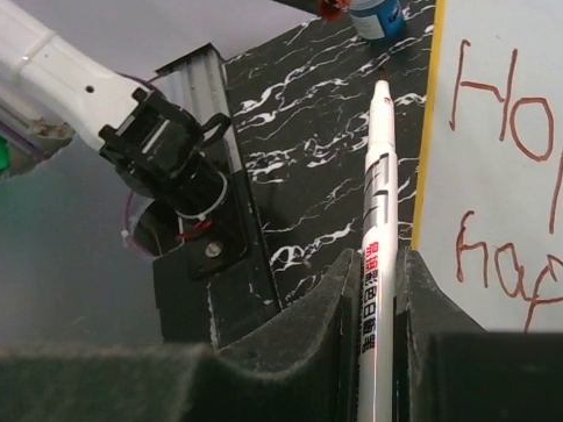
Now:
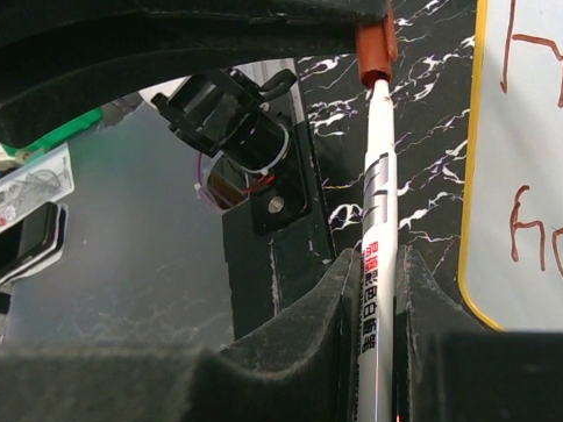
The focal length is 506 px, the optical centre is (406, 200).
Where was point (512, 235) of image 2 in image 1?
[458, 257]
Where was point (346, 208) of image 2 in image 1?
[287, 250]
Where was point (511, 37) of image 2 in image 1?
[459, 84]
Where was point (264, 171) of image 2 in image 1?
[201, 216]
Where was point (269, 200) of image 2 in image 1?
[206, 245]
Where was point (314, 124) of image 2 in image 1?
[252, 173]
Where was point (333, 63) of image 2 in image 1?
[270, 116]
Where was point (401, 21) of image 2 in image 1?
[337, 81]
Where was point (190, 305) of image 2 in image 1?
hidden
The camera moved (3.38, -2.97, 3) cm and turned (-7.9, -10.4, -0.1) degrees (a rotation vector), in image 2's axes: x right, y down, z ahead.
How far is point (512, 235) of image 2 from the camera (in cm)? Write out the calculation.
Match in image 1: (458, 257)
Lens distortion: small
Corrected for the turn = (458, 257) rotated by (7.9, 10.4, 0.1) degrees = (553, 188)
Parallax in y = 188 - 235 = -47 px
Pixels from centre = 188 - 200 = -12 px
Depth = (focal length * move down - pixels from centre * move ahead) / parallax = (506 * (-2.97) - (-12) * 3) / (-47) = (-1502.82 - (-36)) / (-47) = -1466.82 / (-47) = 31.2 cm
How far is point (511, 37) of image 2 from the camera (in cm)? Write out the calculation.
Match in image 1: (459, 84)
Lens distortion: small
Corrected for the turn = (459, 84) rotated by (7.9, 10.4, 0.1) degrees = (560, 2)
Parallax in x = 560 - 511 = 49 px
Pixels from centre = 560 - 406 = 154 px
Depth = (focal length * move right - pixels from centre * move ahead) / parallax = (506 * 3.38 - 154 * 3) / 49 = (1710.28 - 462) / 49 = 1248.28 / 49 = 25.5 cm
